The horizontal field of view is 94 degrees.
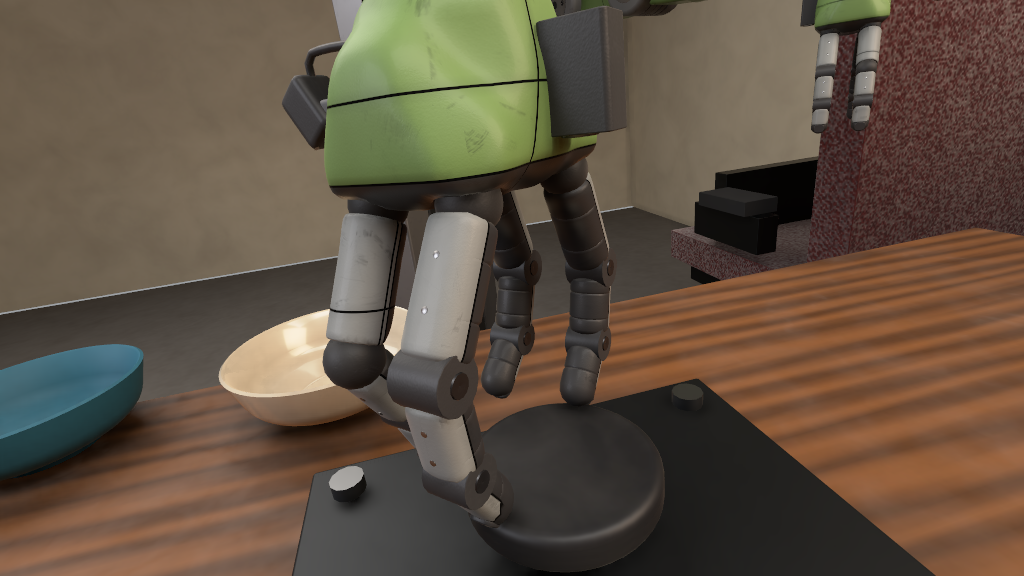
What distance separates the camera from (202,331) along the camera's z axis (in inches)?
114.26

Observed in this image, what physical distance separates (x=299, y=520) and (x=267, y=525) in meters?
0.018

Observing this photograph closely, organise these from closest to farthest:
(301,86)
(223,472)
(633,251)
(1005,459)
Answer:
(301,86) < (1005,459) < (223,472) < (633,251)

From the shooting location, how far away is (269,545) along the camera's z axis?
0.849 ft

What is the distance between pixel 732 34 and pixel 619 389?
3386 millimetres

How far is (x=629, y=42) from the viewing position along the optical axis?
13.847 ft

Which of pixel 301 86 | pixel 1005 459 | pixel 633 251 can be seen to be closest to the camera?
pixel 301 86

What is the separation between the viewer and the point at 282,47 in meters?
3.653

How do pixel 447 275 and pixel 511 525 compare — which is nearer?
pixel 447 275

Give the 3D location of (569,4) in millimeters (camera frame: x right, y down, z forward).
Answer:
(101, -497, 836)

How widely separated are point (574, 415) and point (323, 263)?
4.197 metres

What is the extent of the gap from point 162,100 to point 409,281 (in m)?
3.799

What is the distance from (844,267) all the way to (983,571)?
1.286 ft

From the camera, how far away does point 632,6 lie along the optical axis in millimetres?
732

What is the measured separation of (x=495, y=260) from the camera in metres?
0.221

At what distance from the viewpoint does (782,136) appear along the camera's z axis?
108.89 inches

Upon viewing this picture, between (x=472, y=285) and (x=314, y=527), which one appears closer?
(x=472, y=285)

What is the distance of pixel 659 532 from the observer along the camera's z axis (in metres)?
0.187

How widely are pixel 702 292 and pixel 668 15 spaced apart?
3843 millimetres

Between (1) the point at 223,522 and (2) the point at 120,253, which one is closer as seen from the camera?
(1) the point at 223,522

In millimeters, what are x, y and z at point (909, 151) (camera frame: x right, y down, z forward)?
(850, -292, 1020)

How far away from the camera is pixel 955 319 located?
1.304 feet

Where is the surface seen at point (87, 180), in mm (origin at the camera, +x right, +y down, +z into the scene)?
(-3232, -818, 3628)
